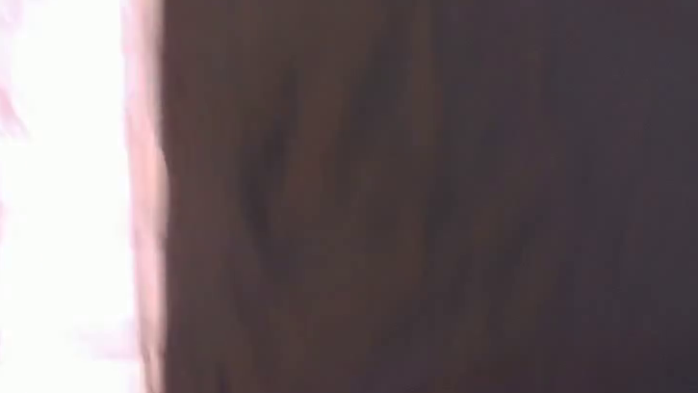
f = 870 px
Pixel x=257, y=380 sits 0.279m from the camera.
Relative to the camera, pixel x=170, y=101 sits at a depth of 0.298m.
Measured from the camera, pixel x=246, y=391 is 0.278m away.
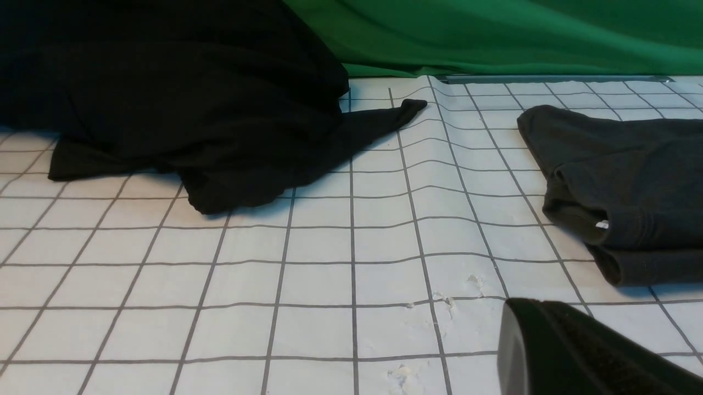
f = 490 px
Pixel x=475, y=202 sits 0.385m from the camera.
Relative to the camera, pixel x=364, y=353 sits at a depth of 0.271m.
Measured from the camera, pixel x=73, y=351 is 0.268m away.
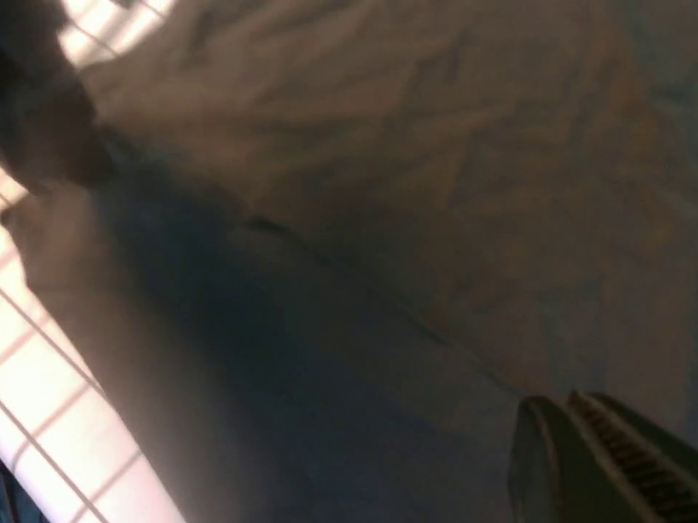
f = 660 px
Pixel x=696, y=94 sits 0.317m from the camera.
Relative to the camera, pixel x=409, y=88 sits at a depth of 0.337m.
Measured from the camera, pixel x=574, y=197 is 0.301m away.
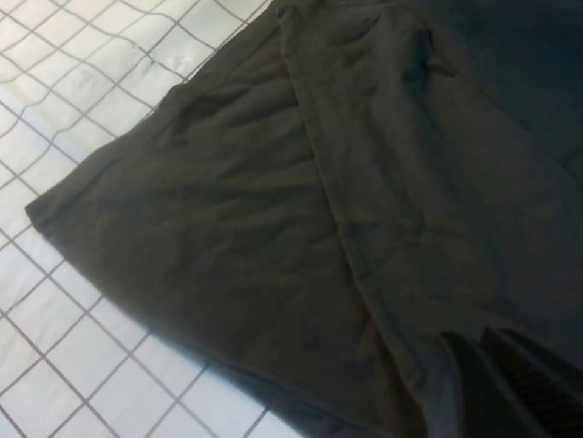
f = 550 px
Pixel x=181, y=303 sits 0.379m from the camera.
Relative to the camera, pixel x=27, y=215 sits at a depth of 0.447m.
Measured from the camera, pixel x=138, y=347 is 0.369m away.
